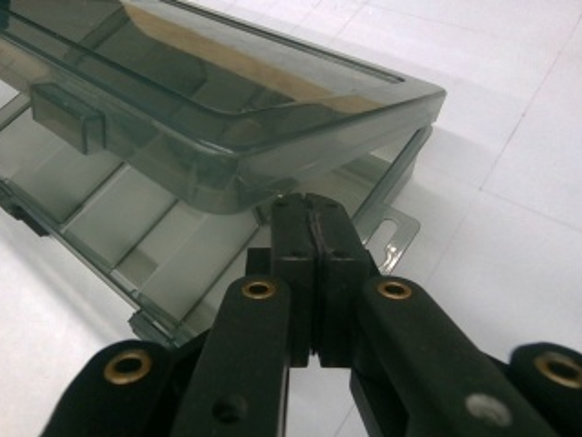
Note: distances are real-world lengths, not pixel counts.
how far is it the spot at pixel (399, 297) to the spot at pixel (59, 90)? ~118 mm.
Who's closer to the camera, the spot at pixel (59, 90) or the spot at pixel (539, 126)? The spot at pixel (59, 90).
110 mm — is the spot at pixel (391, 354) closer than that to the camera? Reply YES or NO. YES.
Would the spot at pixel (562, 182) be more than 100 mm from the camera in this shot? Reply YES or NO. YES.
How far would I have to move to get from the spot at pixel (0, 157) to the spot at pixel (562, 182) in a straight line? ~265 mm.
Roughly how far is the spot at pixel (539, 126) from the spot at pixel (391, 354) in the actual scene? ~187 mm.
